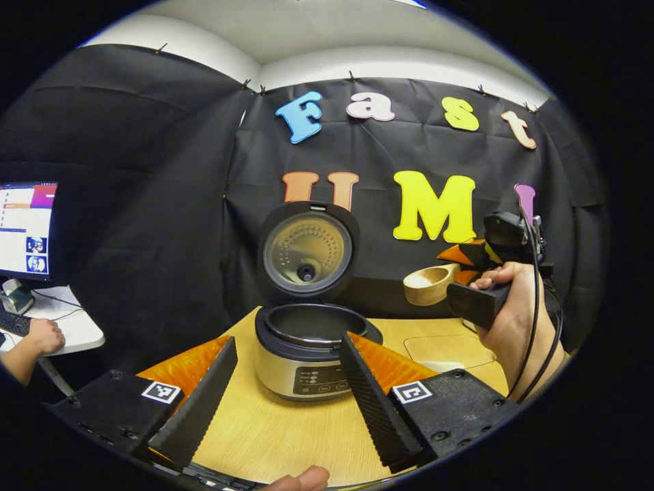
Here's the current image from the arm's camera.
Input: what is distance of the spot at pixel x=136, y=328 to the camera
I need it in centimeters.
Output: approx. 54.0 cm
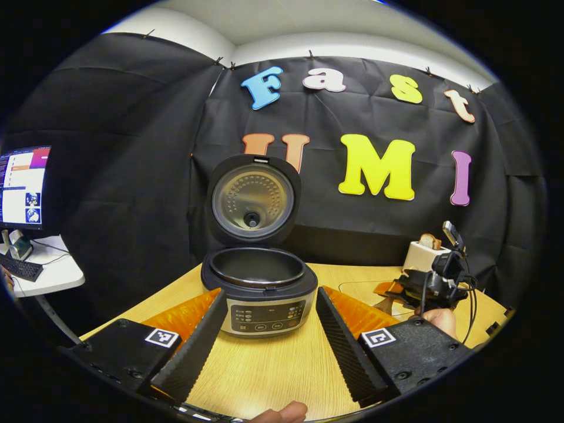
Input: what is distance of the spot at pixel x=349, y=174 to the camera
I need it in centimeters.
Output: approx. 71.1 cm
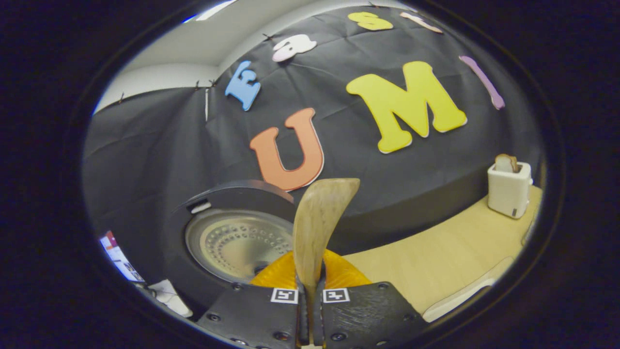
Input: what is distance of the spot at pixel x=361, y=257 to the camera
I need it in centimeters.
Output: approx. 49.5 cm
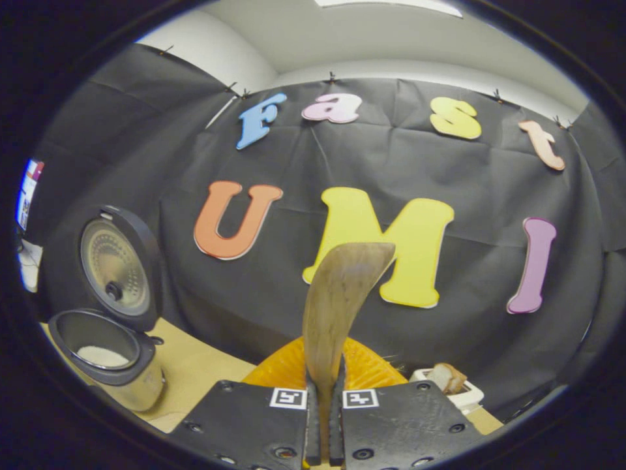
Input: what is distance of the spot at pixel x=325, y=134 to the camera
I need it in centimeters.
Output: approx. 69.3 cm
